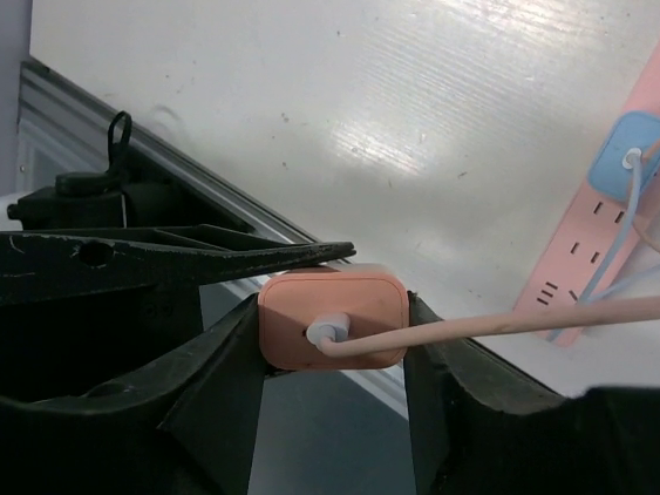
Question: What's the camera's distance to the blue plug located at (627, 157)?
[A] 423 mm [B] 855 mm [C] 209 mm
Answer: [C] 209 mm

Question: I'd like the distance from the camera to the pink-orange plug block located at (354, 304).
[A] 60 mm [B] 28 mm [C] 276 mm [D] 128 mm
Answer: [D] 128 mm

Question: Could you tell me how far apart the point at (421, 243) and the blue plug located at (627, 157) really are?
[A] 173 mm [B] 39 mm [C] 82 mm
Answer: [A] 173 mm

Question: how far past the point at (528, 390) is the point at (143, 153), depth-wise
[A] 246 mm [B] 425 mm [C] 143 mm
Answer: [B] 425 mm

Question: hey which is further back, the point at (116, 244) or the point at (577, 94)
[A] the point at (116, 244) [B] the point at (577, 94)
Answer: [B] the point at (577, 94)

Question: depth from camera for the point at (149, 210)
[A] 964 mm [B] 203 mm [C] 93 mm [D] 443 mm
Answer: [D] 443 mm

